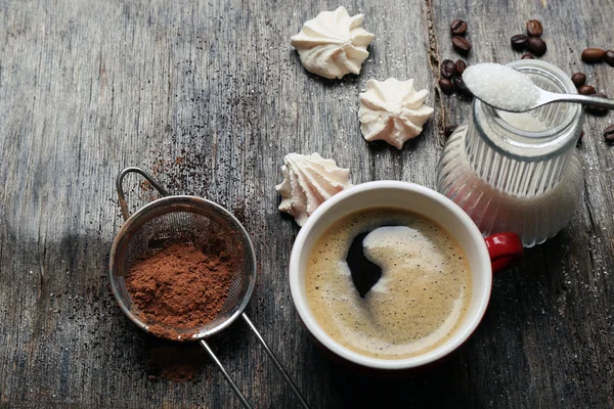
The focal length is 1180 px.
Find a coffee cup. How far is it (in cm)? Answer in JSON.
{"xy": [421, 206], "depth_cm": 55.6}
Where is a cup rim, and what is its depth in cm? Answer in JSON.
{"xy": [358, 356], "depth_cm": 52.2}
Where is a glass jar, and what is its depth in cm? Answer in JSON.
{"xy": [517, 162], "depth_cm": 53.4}
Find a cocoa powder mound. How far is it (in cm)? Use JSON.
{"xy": [180, 287], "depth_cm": 57.4}
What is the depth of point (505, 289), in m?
0.590
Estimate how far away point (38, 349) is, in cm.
59.0
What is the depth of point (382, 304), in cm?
54.4
